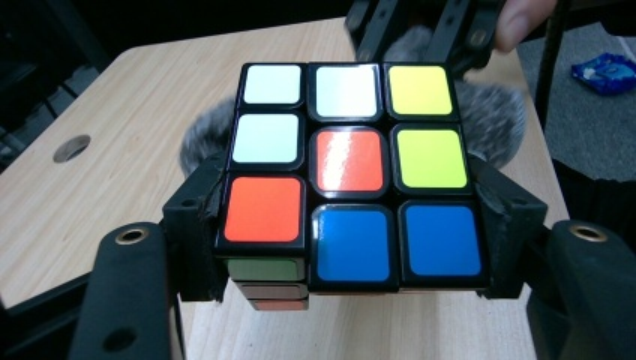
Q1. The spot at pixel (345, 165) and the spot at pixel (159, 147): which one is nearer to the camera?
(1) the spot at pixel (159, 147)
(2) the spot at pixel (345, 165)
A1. 2

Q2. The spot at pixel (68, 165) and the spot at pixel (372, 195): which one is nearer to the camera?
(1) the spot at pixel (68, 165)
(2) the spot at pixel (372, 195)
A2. 2

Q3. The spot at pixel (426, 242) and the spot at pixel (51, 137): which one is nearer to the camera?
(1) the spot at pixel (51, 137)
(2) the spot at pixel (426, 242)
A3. 2

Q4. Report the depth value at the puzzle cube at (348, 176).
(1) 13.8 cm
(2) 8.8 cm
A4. 2

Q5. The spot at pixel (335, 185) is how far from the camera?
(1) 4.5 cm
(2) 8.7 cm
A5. 2

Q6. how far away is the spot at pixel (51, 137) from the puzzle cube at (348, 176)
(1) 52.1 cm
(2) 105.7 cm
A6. 1

